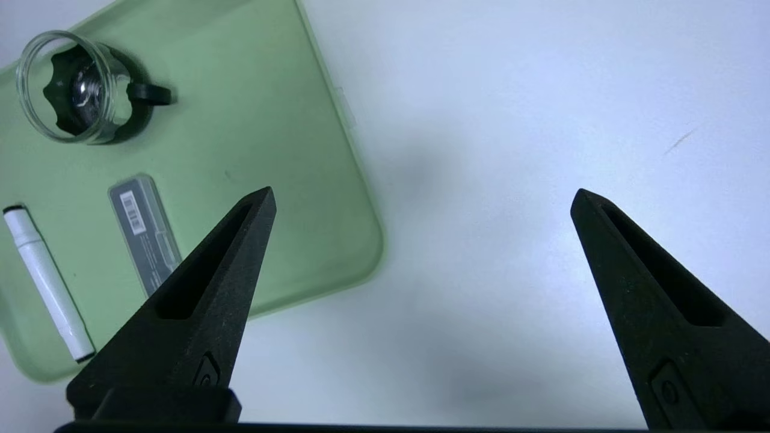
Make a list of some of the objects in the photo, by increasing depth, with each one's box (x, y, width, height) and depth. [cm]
- green tray: [0, 0, 383, 381]; 30.0 cm
- glass cup: [16, 31, 155, 113]; 30.2 cm
- gray plastic case: [108, 174, 72, 122]; 31.3 cm
- white marker: [3, 206, 91, 157]; 34.2 cm

